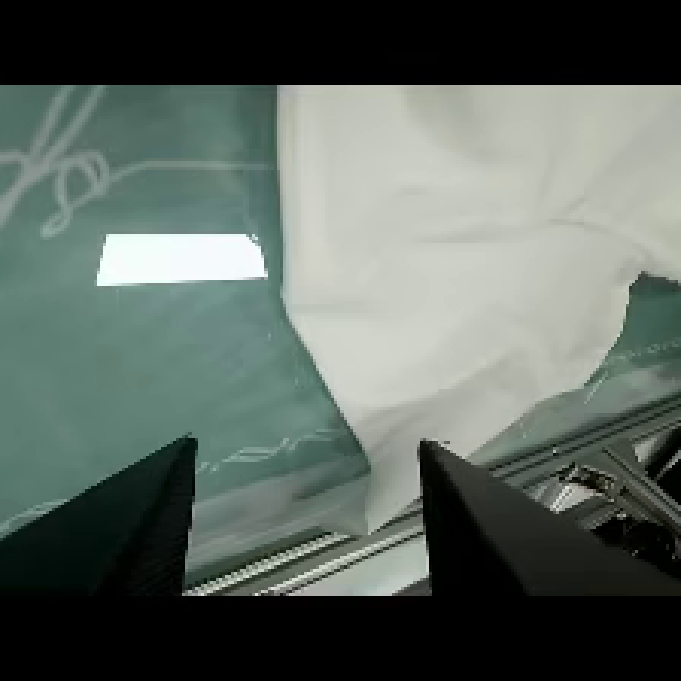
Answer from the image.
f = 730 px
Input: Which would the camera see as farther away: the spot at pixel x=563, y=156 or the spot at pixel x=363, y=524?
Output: The more distant is the spot at pixel x=363, y=524.
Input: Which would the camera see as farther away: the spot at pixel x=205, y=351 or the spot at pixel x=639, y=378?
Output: The more distant is the spot at pixel x=639, y=378.
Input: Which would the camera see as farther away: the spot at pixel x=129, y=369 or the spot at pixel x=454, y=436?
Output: The more distant is the spot at pixel x=454, y=436.
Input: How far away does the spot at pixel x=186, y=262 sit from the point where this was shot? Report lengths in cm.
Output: Maybe 19.6 cm.
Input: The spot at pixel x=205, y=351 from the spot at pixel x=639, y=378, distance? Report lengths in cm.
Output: Best guess: 36.7 cm.
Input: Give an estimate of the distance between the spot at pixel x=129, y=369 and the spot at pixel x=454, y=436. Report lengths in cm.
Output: About 21.0 cm, straight-line.
